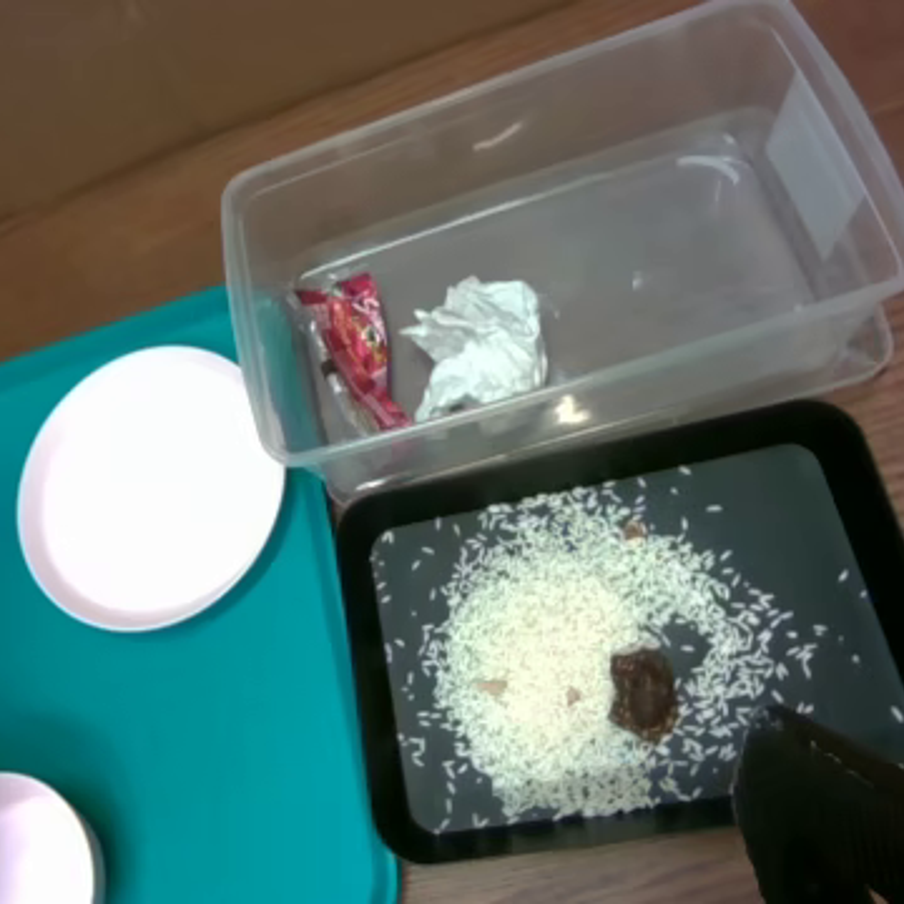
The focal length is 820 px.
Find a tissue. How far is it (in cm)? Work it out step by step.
Pixel: (478, 335)
Opposite edges: (427, 352), (540, 332)
Span in the image = sqrt((540 - 427)^2 + (352 - 332)^2) = 115 px
True span: about 6.4 cm
Depth = focal length * true span / span in the image = 820 * 6.4 / 115 = 45.6 cm
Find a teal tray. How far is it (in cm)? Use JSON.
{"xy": [182, 724], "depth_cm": 47.7}
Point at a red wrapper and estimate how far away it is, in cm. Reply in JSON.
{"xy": [347, 312], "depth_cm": 51.2}
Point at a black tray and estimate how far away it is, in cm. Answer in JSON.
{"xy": [822, 548], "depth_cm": 41.0}
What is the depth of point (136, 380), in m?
0.554
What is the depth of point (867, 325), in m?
0.433
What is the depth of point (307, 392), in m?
0.496
